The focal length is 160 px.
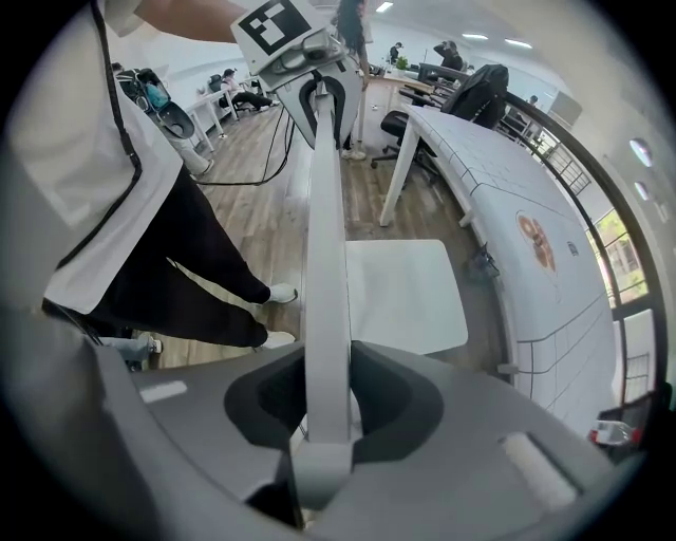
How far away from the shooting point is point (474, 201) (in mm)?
269

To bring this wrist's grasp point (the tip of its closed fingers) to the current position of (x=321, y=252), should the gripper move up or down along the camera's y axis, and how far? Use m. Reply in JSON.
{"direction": "up", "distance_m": 0.062}

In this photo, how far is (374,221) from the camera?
3.733 ft

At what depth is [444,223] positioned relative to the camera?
112.9 cm

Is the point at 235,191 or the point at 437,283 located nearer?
the point at 437,283

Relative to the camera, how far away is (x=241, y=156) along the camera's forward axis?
1.610 meters

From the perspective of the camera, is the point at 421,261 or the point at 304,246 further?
the point at 304,246

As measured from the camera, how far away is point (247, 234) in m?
1.107

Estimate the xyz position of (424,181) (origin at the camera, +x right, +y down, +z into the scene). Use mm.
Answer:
(832, -823, 1342)

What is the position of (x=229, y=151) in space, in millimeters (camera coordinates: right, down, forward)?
(-1544, -1620, 1716)

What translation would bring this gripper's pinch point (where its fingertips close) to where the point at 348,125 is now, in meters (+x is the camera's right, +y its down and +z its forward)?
(0.019, -0.234, 0.059)

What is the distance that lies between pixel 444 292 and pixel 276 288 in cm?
81.4

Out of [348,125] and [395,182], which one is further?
[395,182]

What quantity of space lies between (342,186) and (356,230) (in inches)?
19.43

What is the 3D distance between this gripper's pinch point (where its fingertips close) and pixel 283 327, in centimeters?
85.3

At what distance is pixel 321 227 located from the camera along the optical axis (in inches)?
4.32

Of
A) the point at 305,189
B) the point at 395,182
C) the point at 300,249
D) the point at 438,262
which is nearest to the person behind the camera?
the point at 438,262

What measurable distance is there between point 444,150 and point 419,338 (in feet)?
1.817

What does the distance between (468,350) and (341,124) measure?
1240 mm

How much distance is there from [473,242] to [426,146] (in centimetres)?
90.2

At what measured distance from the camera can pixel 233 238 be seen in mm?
1093

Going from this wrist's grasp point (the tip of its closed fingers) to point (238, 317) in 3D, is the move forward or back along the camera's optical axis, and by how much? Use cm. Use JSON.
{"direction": "forward", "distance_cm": 41.1}

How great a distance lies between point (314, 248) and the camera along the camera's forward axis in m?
0.104

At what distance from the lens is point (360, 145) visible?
1622mm

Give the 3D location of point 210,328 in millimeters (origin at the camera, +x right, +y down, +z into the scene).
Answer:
(-373, 182, 376)

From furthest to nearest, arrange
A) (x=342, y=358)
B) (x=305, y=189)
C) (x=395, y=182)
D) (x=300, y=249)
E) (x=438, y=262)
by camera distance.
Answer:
(x=305, y=189)
(x=300, y=249)
(x=395, y=182)
(x=438, y=262)
(x=342, y=358)

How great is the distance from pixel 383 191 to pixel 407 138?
73.3cm
